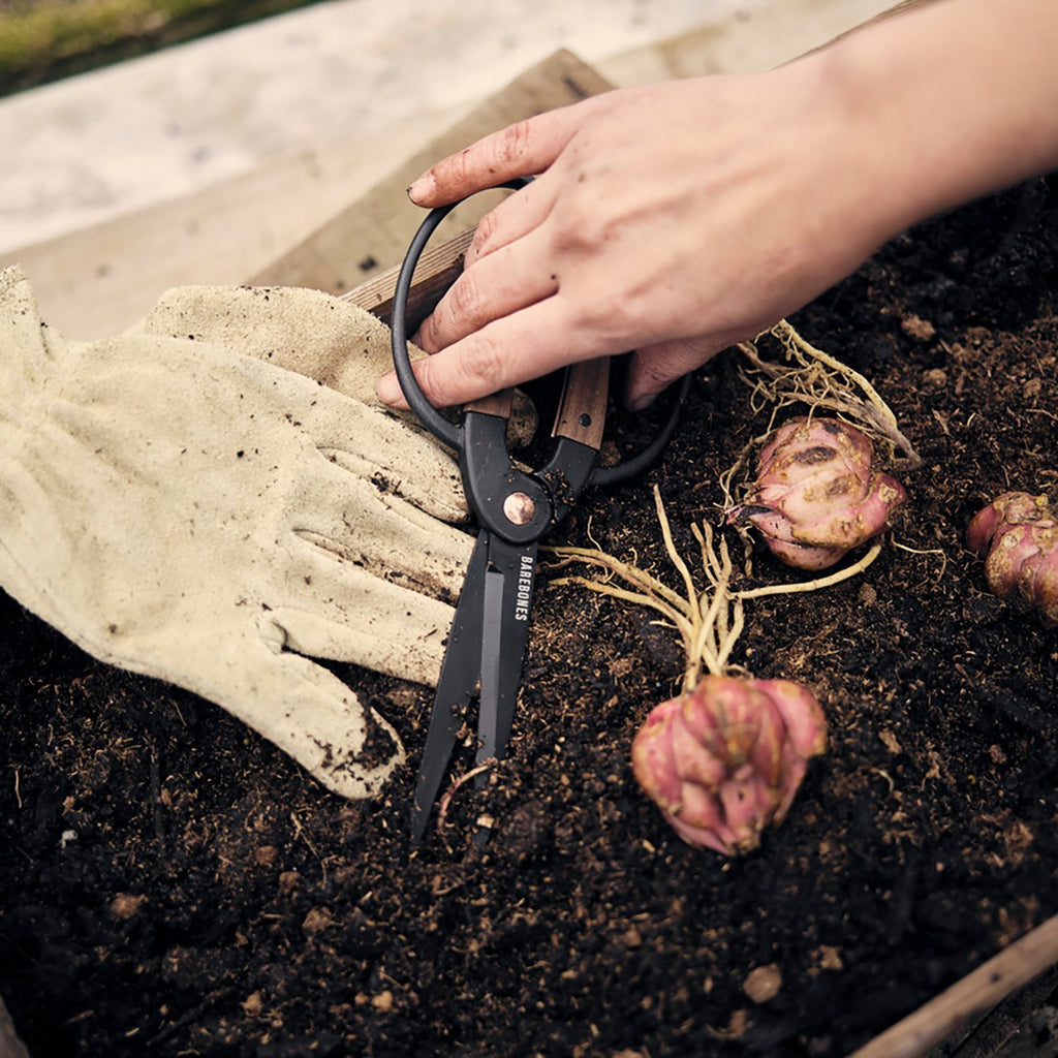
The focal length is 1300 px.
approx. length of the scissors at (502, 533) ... 19.6 centimetres.
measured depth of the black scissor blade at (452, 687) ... 37.2 centimetres.
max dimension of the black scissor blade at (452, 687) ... 9.0 centimetres.
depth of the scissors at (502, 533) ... 37.7 centimetres.
